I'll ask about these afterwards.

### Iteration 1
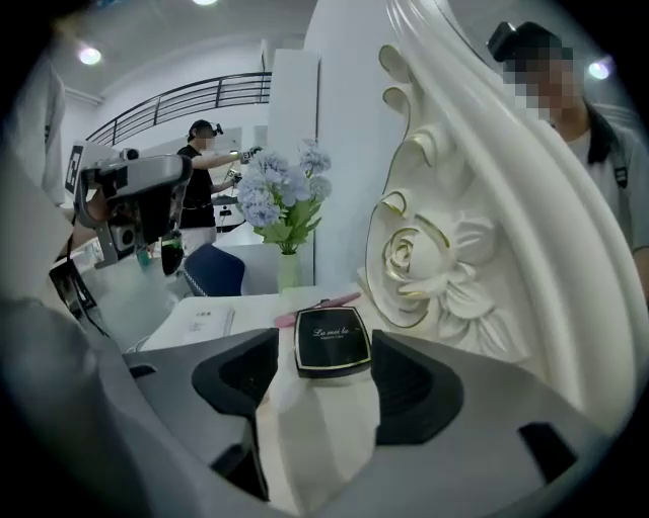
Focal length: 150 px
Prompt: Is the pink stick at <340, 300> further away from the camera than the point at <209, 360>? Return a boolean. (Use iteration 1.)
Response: True

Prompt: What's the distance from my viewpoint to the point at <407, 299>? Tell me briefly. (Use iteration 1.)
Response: Looks like 133 millimetres.


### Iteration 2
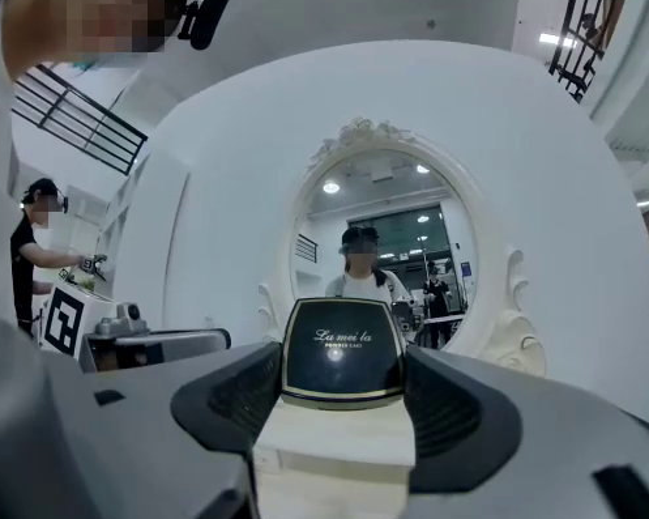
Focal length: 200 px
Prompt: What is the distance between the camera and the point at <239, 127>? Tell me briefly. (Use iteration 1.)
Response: 2286 millimetres.

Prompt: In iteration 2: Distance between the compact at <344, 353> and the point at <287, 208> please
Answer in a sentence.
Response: My estimate is 506 millimetres.

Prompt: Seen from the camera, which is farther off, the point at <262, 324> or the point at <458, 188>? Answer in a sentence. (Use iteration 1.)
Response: The point at <262, 324> is more distant.

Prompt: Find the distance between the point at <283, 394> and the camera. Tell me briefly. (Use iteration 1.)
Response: 103 millimetres, roughly.

